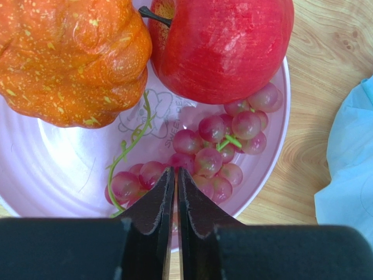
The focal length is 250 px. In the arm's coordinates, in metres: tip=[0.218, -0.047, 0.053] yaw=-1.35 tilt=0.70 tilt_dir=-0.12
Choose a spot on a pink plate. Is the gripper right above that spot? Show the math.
Pink plate: at (1, 158)
Spot straight below the gripper: (161, 156)
Gap right in the image ≈ -0.100 m
Gap up in the image ≈ 0.009 m
Image right, in the arm's axes = (cos(yaw), sin(yaw)) = (cos(-1.35), sin(-1.35)) = (0.219, -0.976)
Image up, in the arm's axes = (-sin(yaw), cos(yaw)) = (0.976, 0.219)
Move = gap right · image right + gap up · image up = -0.100 · (0.219, -0.976) + 0.009 · (0.976, 0.219) = (-0.013, 0.100) m
Target = tip + move = (0.218, -0.047) + (-0.013, 0.100) = (0.205, 0.053) m
Distance to move = √((-0.013)² + 0.100²) = 0.101 m
Lined up (within 0.02 m)? 0.101 ≥ 0.02, so no
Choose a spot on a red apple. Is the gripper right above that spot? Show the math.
Red apple: at (222, 46)
Spot straight below the gripper: (161, 156)
Gap right in the image ≈ 0.011 m
Gap up in the image ≈ 0.068 m
Image right, in the arm's axes = (cos(yaw), sin(yaw)) = (cos(-1.35), sin(-1.35)) = (0.219, -0.976)
Image up, in the arm's axes = (-sin(yaw), cos(yaw)) = (0.976, 0.219)
Move = gap right · image right + gap up · image up = 0.011 · (0.219, -0.976) + 0.068 · (0.976, 0.219) = (0.069, 0.004) m
Target = tip + move = (0.218, -0.047) + (0.069, 0.004) = (0.287, -0.043) m
Distance to move = √(0.069² + 0.004²) = 0.069 m
Lined up (within 0.02 m)? 0.069 ≥ 0.02, so no
